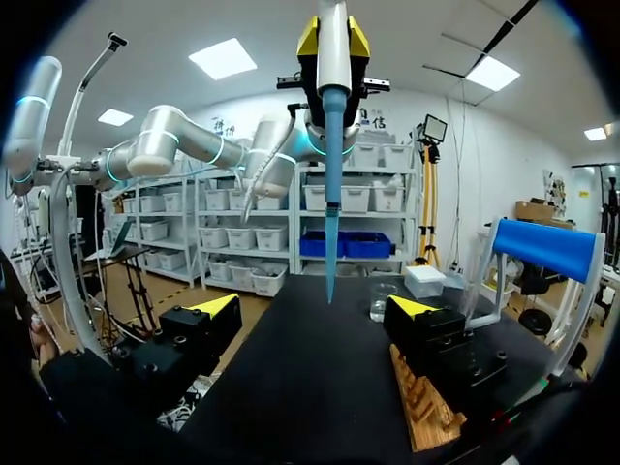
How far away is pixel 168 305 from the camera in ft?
5.410

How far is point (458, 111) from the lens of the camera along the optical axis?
202.2 centimetres

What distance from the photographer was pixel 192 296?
1943mm

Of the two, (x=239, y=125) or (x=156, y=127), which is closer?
(x=156, y=127)

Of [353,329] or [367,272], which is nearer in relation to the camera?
[353,329]

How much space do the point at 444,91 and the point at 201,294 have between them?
13.303ft

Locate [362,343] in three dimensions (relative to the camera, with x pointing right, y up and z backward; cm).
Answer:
(10.1, -24.4, -36.9)

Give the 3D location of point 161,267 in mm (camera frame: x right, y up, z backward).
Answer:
(-2271, -610, -2365)

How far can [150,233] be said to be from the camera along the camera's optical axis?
2.255m

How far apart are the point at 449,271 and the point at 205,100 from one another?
3.461 metres

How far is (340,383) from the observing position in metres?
0.262

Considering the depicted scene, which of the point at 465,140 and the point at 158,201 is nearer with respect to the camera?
the point at 465,140

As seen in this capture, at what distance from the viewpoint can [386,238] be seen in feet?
6.563

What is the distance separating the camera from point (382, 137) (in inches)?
87.76

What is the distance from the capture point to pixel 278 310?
1.678 ft

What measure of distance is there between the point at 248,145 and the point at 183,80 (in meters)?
1.444

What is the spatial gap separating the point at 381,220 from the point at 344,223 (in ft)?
1.463

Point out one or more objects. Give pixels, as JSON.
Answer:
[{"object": "beaker", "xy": [382, 302]}]
